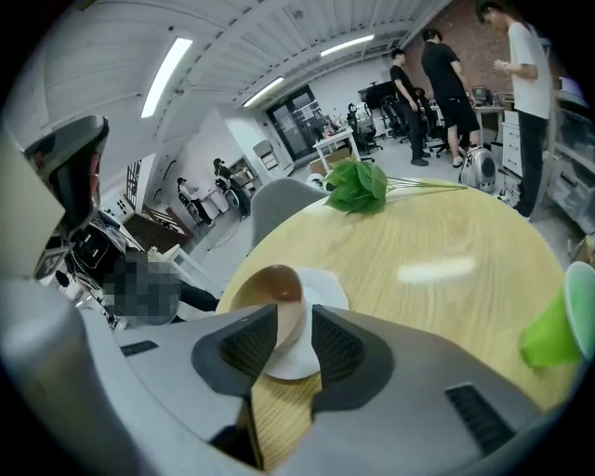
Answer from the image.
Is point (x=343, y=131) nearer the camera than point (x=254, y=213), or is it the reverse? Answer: point (x=254, y=213)
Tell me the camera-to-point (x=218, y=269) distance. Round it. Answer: approx. 211 cm
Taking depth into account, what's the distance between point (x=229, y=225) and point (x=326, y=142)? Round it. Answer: approx. 319 cm
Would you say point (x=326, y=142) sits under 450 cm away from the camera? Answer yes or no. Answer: yes
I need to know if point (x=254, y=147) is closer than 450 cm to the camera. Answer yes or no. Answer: yes
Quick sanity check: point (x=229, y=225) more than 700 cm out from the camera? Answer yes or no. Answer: no
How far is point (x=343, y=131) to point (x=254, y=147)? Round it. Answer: approx. 228 cm
